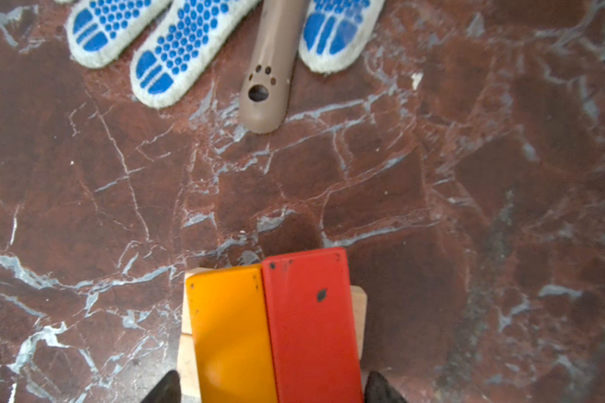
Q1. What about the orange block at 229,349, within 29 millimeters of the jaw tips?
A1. yes

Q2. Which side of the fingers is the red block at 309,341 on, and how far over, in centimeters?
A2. 1.5 centimeters to the right

